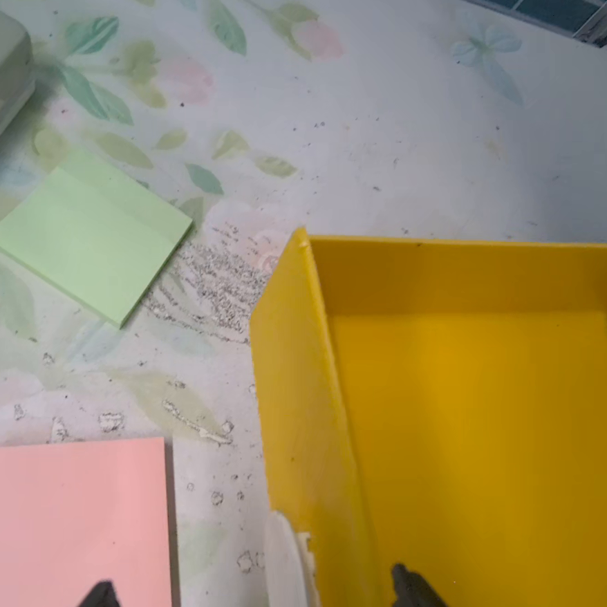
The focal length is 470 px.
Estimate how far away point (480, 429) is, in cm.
18.5
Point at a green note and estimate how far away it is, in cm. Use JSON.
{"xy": [95, 234], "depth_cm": 25.3}
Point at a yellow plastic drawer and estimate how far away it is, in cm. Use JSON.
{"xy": [560, 424], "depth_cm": 19.2}
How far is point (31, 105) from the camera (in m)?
0.28
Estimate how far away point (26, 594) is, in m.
0.20
